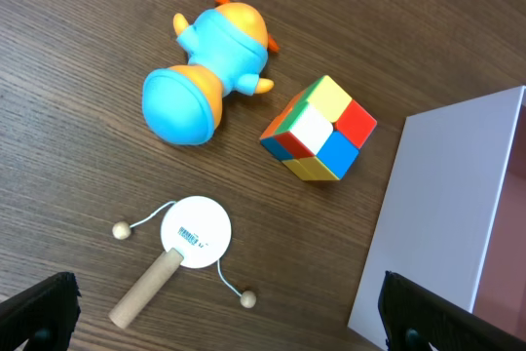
**Question:** Is the white disc rattle sitting left or right of the fingertips?
**Answer:** left

**Question:** Is the wooden stick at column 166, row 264 sitting left or right of the fingertips?
**Answer:** left

**Question:** Is the colour cube sitting left or right of the fingertips?
**Answer:** right

**Question:** How far ahead along the tool axis is the white disc rattle from the TCP, in inches? Number only.
**Answer:** 4.4

